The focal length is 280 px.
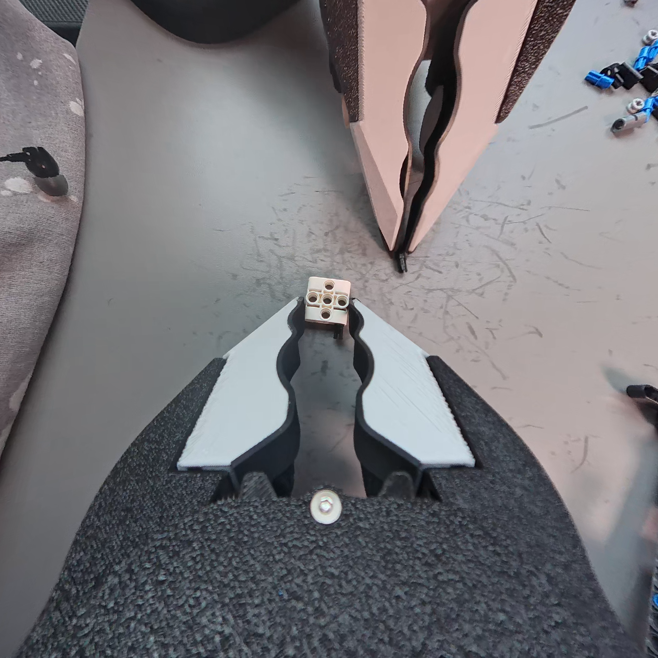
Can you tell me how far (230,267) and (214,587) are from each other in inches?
5.63

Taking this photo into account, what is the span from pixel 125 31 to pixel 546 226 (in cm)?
29.4

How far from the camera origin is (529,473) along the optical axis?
0.06 m

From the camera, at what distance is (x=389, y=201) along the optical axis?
13.6cm

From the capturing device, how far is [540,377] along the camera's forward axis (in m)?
0.15

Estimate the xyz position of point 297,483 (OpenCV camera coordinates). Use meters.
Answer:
(-0.016, 0.079, 0.141)

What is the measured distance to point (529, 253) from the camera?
0.17 meters

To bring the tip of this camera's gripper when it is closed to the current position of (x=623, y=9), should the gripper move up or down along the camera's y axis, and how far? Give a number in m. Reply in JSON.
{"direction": "up", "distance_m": 0.211}

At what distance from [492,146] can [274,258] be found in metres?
0.16

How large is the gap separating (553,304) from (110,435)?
252 millimetres

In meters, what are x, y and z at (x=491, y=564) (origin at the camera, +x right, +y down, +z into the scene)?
(0.026, 0.038, 0.045)

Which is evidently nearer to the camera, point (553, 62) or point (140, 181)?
point (140, 181)

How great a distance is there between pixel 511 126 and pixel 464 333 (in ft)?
0.46

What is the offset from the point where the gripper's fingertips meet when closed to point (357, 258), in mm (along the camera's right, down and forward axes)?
(17, -27, 8)

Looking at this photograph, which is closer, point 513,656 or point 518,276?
point 513,656

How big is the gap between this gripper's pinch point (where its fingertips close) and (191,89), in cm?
16.3

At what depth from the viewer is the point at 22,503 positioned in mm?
135

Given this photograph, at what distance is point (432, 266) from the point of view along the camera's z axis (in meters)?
0.16

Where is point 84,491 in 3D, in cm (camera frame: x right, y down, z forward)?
(-12.1, 8.0, 13.7)

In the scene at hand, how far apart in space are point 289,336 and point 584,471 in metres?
0.17

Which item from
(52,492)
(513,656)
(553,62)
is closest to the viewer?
(513,656)

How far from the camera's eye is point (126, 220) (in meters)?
0.16

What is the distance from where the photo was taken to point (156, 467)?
6.2 centimetres

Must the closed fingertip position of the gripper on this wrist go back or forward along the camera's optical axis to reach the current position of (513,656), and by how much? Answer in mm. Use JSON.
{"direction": "back", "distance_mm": 116}

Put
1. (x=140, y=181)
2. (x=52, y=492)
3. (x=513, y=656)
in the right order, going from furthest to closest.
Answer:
(x=140, y=181), (x=52, y=492), (x=513, y=656)

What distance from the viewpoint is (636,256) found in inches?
6.54

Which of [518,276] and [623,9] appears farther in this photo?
[623,9]
